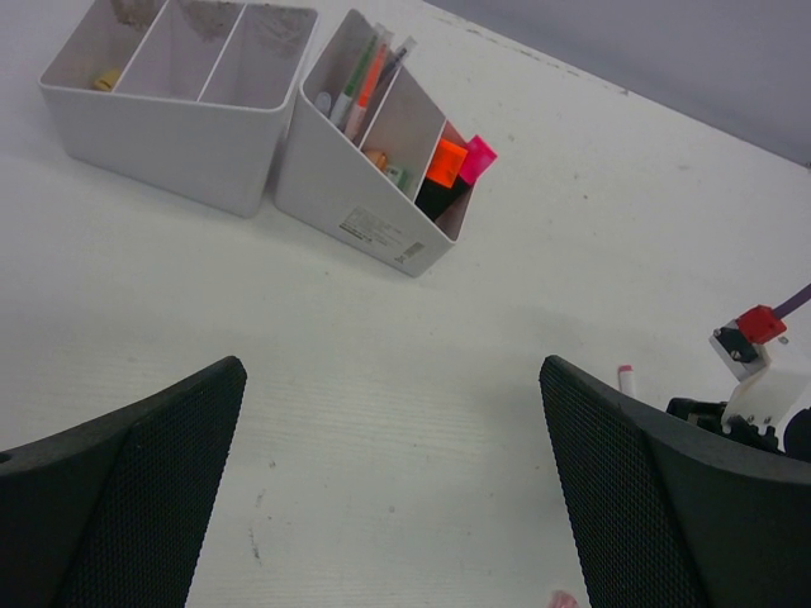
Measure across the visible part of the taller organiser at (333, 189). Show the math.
Physical span ≈ 13.6 cm
Edges: (339, 239), (418, 84)
Span in pixels = √((418 - 339)² + (239 - 84)²) = 174 px
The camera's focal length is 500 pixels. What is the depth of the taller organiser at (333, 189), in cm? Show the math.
Distance = focal length × physical span / span in pixels = 500 × 13.6 / 174 = 39.1 cm
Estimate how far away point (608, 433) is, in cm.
10.4
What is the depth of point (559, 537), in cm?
40.3
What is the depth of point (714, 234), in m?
0.632
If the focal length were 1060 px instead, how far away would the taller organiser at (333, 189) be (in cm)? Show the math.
Distance = focal length × physical span / span in pixels = 1060 × 13.6 / 174 = 82.9 cm
